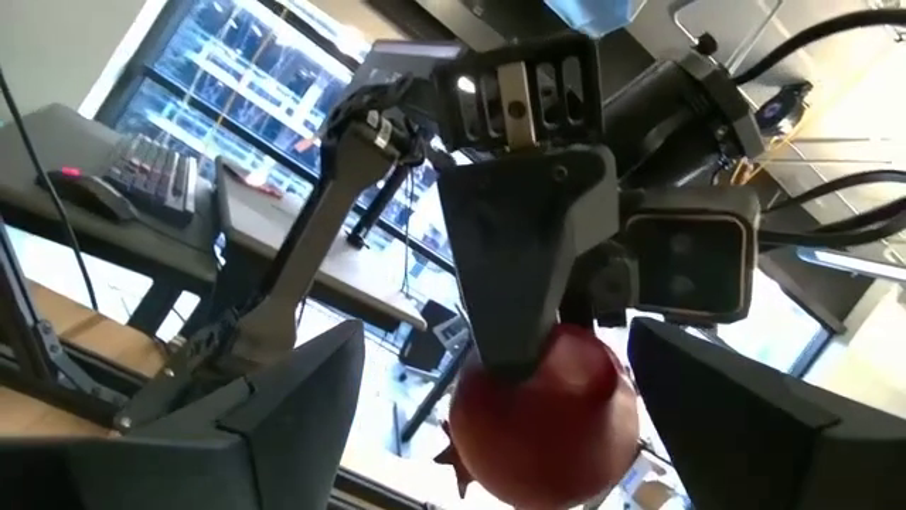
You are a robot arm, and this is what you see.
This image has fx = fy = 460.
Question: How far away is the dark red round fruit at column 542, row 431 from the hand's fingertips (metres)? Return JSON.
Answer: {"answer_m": 0.023}

